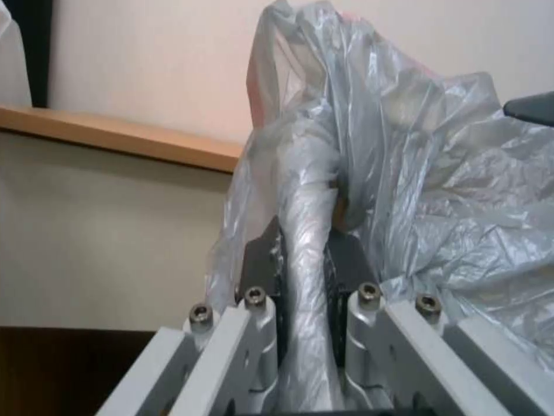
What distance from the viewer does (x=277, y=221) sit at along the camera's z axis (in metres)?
0.134

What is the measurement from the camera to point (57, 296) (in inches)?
11.78

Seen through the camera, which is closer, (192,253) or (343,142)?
(343,142)

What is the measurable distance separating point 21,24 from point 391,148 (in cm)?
61.2

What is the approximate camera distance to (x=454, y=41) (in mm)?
634

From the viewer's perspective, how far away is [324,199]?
0.130 metres

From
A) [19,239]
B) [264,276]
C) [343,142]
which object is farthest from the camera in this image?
[19,239]

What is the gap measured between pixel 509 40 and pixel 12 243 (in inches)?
34.75

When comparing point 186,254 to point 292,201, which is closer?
point 292,201

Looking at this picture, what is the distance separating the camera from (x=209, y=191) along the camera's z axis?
0.322 m

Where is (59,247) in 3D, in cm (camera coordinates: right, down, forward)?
(-22.5, 3.0, 29.2)

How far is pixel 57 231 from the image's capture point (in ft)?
0.949

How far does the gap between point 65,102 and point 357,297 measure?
631 mm

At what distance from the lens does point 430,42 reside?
64.5 cm

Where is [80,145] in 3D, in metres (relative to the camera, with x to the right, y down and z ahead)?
(-0.196, -0.046, 0.282)

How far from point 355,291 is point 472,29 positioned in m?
0.729

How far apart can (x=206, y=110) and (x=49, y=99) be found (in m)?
0.284

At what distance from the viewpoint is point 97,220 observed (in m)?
0.297

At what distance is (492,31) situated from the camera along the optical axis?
61.8 centimetres

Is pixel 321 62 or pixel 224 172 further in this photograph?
pixel 224 172

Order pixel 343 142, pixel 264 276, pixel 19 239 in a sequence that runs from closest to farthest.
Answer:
pixel 264 276 → pixel 343 142 → pixel 19 239

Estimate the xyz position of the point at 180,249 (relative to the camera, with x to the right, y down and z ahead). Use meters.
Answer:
(-0.110, 0.036, 0.324)

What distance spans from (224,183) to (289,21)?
0.196 m
